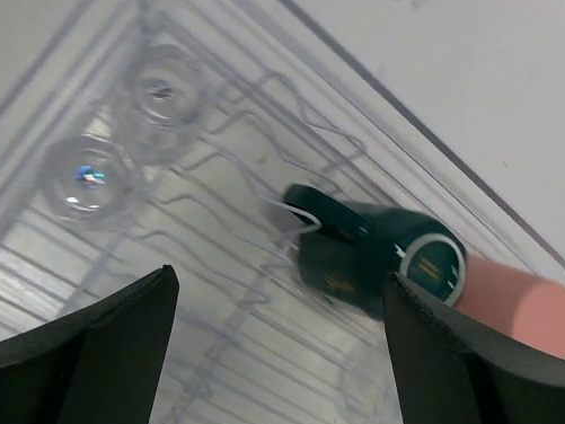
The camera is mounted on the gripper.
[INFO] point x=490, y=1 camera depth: 17 in.
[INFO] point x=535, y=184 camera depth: 18 in.
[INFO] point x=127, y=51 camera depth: 13 in.
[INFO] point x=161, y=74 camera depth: 13 in.
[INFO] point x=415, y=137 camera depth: 16 in.
